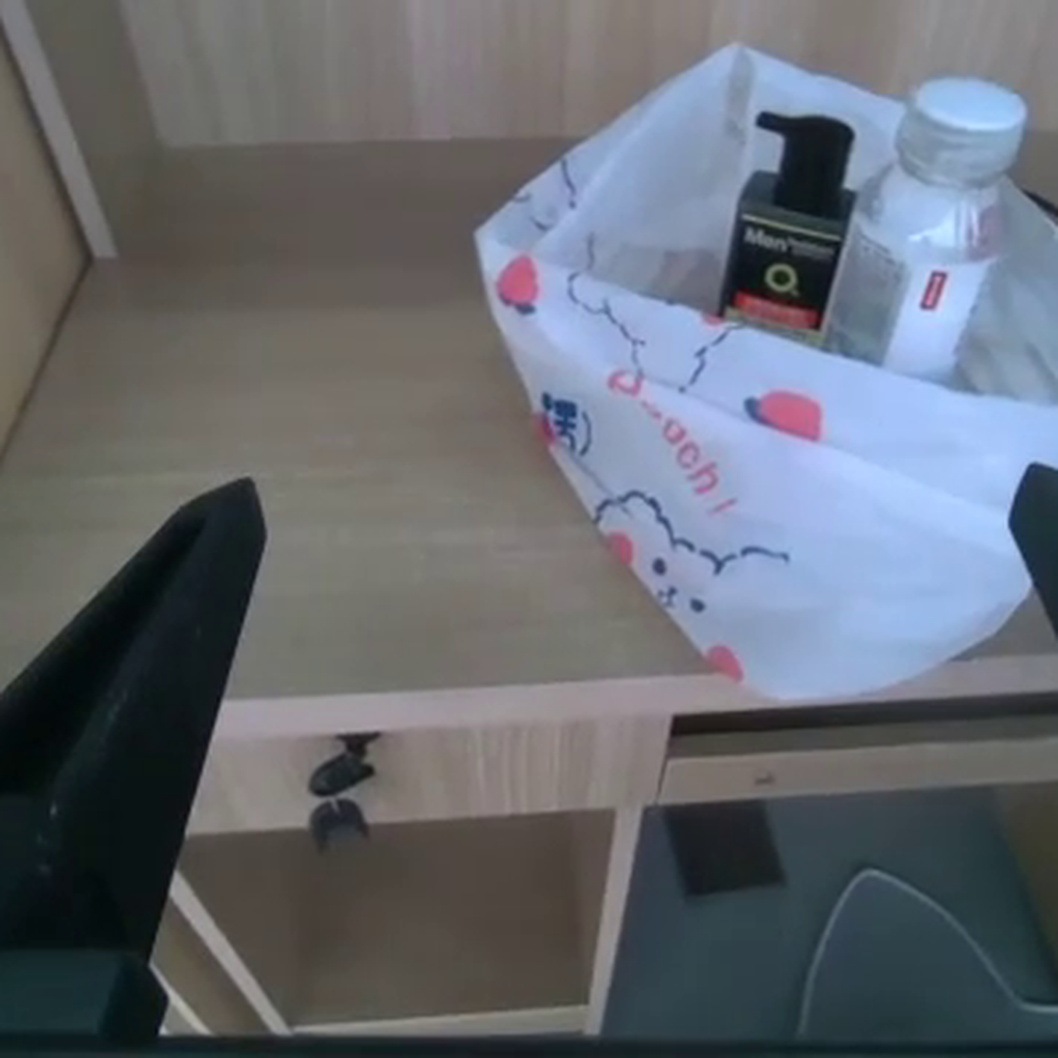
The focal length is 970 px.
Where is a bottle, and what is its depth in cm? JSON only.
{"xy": [927, 239], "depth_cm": 33.5}
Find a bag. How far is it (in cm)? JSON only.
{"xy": [794, 480], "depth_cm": 34.8}
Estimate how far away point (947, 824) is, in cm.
103.3
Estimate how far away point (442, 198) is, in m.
0.60
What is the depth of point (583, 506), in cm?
44.4
